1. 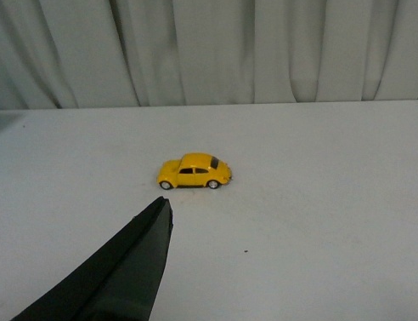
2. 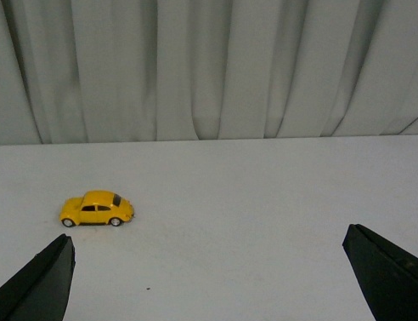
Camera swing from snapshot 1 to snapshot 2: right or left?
Right
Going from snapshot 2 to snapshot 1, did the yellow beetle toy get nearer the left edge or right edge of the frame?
Right edge
